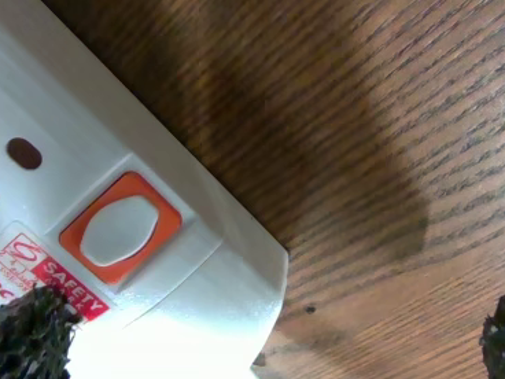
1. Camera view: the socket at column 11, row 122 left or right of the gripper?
left
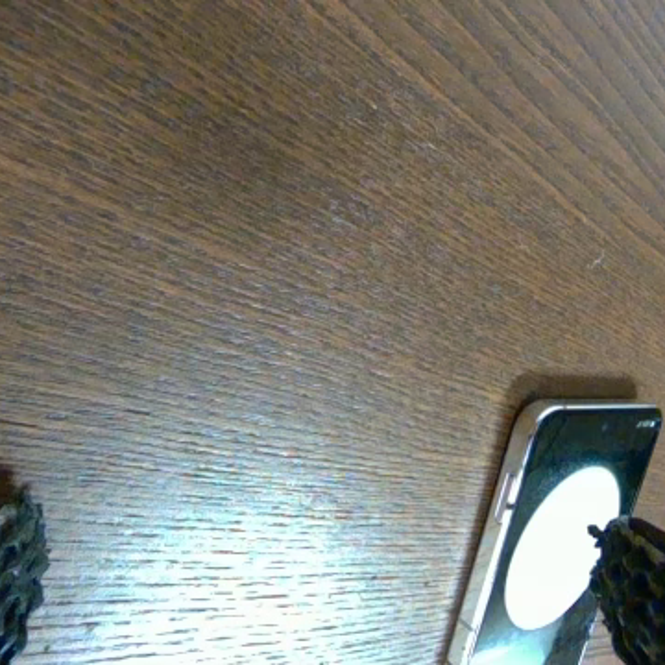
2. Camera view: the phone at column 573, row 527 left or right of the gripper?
right
